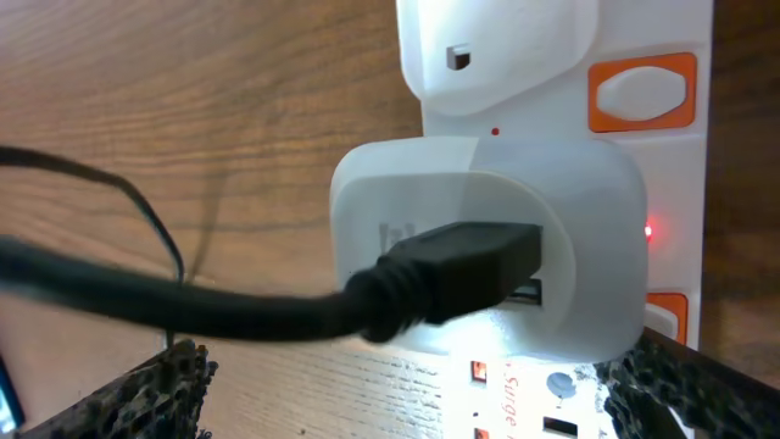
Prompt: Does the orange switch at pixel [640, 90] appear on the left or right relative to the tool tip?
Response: right

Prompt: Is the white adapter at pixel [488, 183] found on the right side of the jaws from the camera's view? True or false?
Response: true

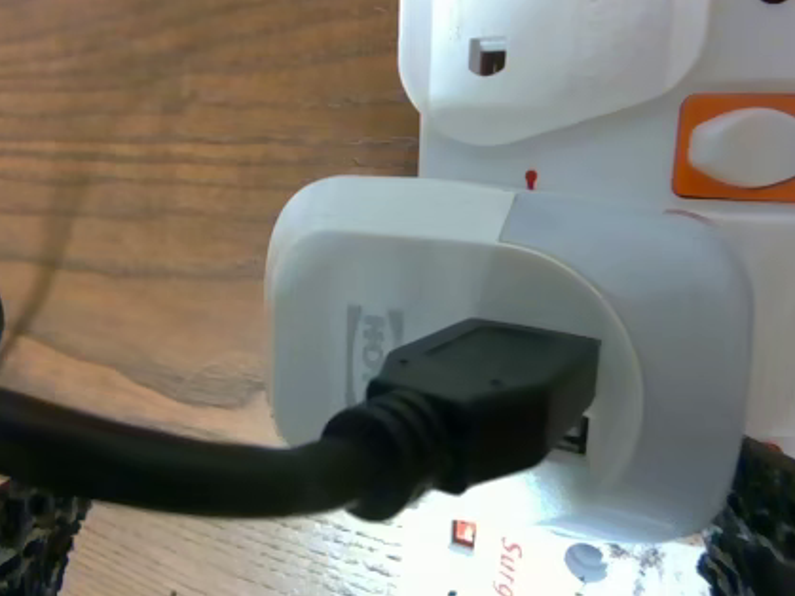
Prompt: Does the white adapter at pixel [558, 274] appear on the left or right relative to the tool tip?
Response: right

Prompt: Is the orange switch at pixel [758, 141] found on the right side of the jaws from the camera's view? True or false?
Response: true

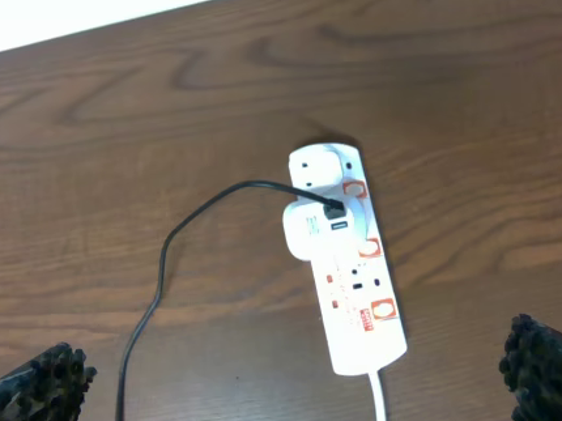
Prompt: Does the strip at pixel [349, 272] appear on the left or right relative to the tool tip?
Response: right

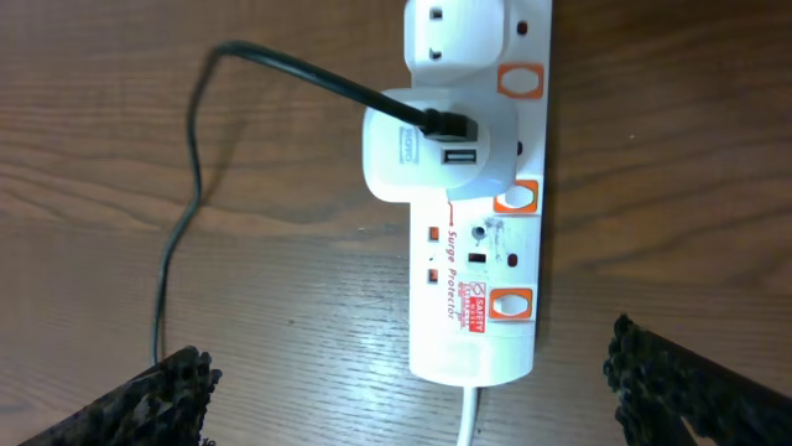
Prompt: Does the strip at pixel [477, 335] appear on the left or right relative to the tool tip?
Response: right

